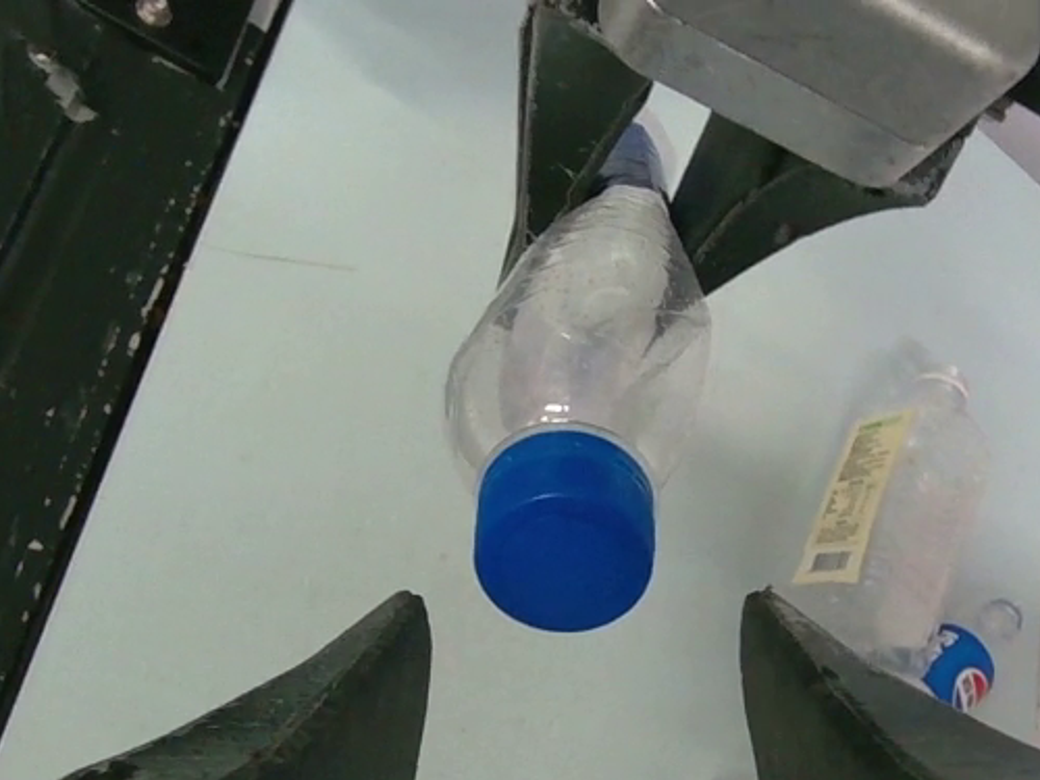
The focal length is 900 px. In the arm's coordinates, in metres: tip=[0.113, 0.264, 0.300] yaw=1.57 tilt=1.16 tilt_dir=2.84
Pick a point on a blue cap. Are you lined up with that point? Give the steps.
Blue cap: at (562, 525)
Going straight down, the gripper lands at: (581, 607)
Error right in the image ~ -0.009 m
Error up in the image ~ 0.012 m
Image right, in the arm's axes = (cos(yaw), sin(yaw)) = (cos(1.57), sin(1.57)) = (0.001, 1.000)
Image up, in the arm's axes = (-sin(yaw), cos(yaw)) = (-1.000, 0.001)
Move = error right * image right + error up * image up = -0.009 * (0.001, 1.000) + 0.012 * (-1.000, 0.001) = (-0.012, -0.009) m
Target = tip + move = (0.113, 0.264) + (-0.012, -0.009) = (0.101, 0.255) m
Distance to move = sqrt((-0.012)**2 + (-0.009)**2) = 0.015 m
Lined up (within 0.02 m)? 0.015 < 0.02, so yes
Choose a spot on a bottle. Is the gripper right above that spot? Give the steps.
Bottle: at (581, 358)
Going straight down, the gripper lands at: (581, 607)
Error right in the image ~ 0.004 m
Error up in the image ~ 0.046 m
Image right, in the arm's axes = (cos(yaw), sin(yaw)) = (cos(1.57), sin(1.57)) = (0.001, 1.000)
Image up, in the arm's axes = (-sin(yaw), cos(yaw)) = (-1.000, 0.001)
Move = error right * image right + error up * image up = 0.004 * (0.001, 1.000) + 0.046 * (-1.000, 0.001) = (-0.046, 0.004) m
Target = tip + move = (0.113, 0.264) + (-0.046, 0.004) = (0.067, 0.268) m
Distance to move = sqrt((-0.046)**2 + 0.004**2) = 0.046 m
Lined up (within 0.02 m)? 0.046 >= 0.02, so no
